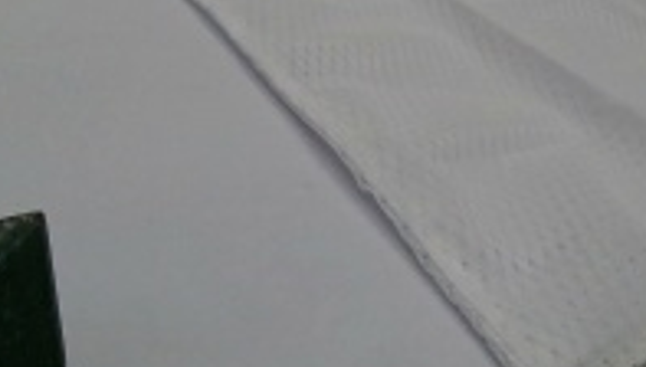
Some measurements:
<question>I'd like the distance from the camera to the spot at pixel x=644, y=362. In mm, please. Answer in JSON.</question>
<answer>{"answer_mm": 222}</answer>
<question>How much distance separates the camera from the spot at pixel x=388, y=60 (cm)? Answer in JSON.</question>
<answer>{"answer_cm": 35.0}</answer>
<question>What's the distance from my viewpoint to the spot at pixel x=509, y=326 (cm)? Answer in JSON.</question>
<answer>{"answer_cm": 22.8}</answer>
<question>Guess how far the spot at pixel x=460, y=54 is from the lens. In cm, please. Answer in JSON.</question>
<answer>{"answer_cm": 37.2}</answer>
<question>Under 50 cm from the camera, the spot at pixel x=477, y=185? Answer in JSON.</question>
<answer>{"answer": true}</answer>
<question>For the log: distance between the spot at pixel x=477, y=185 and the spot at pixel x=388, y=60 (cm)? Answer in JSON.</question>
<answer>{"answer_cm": 9.3}</answer>
